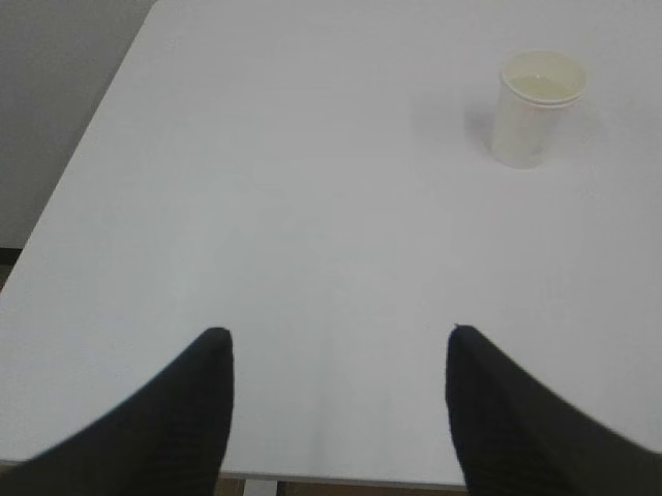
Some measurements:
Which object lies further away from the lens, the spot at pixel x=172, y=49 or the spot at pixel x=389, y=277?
The spot at pixel x=172, y=49.
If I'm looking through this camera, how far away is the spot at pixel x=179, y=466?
8.3 centimeters.
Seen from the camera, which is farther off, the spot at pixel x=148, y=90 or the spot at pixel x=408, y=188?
The spot at pixel x=148, y=90.
